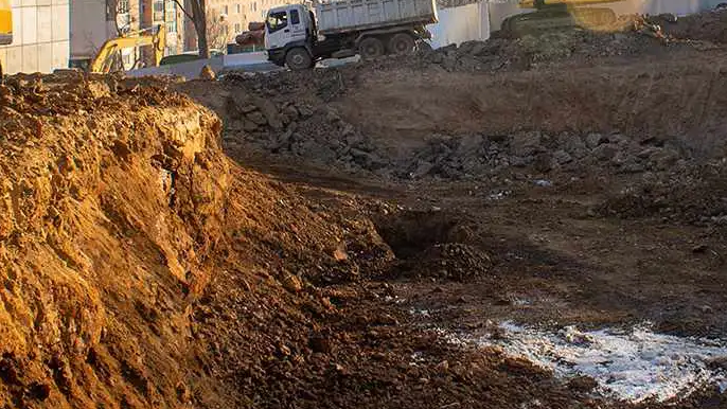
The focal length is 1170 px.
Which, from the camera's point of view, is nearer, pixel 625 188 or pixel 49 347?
pixel 49 347

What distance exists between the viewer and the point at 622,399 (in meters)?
9.53

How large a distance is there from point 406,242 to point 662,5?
85.5 ft

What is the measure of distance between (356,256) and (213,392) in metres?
5.22

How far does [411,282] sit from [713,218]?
5.03 metres

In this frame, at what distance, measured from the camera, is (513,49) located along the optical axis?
25.1 meters

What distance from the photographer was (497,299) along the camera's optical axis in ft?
41.8

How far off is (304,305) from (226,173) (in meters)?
3.22

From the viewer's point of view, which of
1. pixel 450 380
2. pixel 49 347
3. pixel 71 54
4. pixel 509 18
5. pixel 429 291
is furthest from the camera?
pixel 71 54

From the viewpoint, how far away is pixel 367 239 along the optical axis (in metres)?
14.9

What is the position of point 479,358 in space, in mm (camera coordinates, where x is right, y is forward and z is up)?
(1035, 10446, -1364)

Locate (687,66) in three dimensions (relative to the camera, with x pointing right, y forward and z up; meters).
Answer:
(6.30, 22.29, 2.68)

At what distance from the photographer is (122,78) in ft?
67.9

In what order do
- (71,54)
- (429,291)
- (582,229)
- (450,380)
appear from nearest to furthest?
(450,380) < (429,291) < (582,229) < (71,54)

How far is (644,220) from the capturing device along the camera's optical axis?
16.5 meters

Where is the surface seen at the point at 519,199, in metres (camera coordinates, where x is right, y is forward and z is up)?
(2.46, 18.29, 0.07)

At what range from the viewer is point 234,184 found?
14866 mm

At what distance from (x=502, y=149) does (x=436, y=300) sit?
29.2 feet

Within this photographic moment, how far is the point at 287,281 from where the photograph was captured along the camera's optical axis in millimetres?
12560

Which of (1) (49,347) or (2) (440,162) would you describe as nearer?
(1) (49,347)

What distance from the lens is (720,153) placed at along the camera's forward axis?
65.6 feet

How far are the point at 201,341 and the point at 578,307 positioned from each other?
4436 millimetres

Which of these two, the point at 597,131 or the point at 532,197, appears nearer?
the point at 532,197
